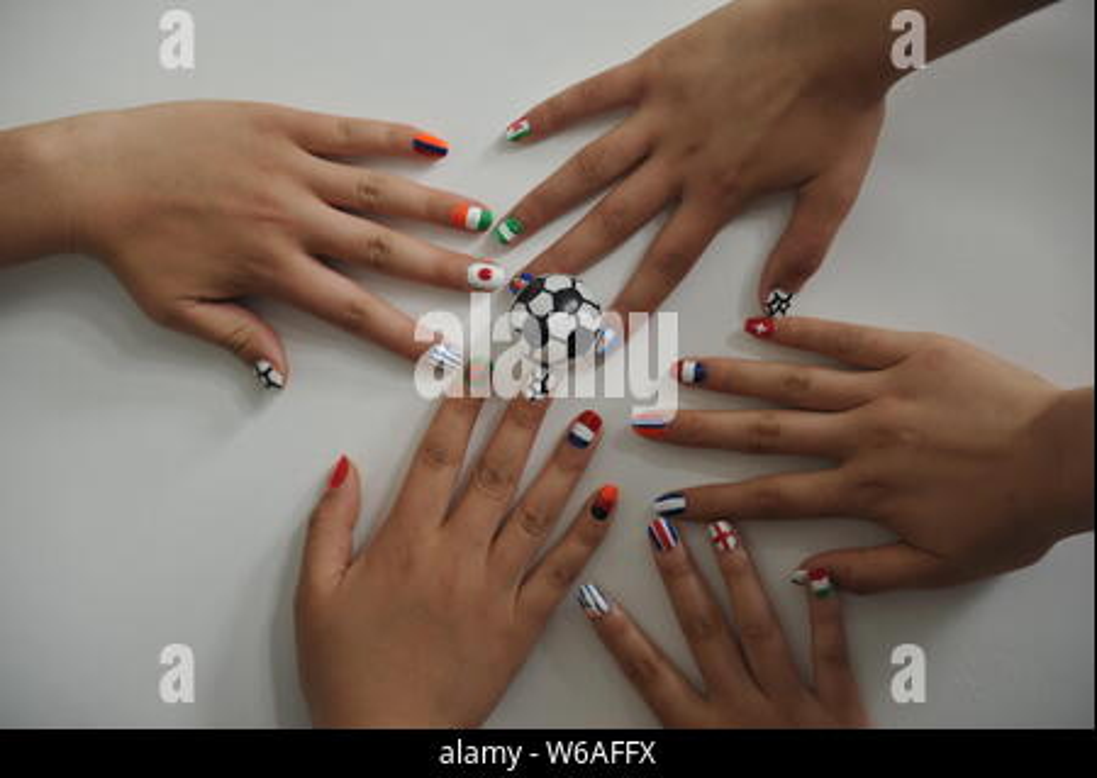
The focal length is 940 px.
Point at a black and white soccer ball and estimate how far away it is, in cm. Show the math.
Pixel: (557, 318)
Endpoints: (515, 303), (598, 335)
Size in pixels = √((598 − 515)² + (335 − 303)²) = 89 px
Physical size ≈ 3.3 cm
Distance = focal length × physical size / size in pixels = 940 × 3.3 / 89 = 34.9 cm
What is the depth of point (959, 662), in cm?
34.8
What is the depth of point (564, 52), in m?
0.365
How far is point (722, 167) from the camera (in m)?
0.341
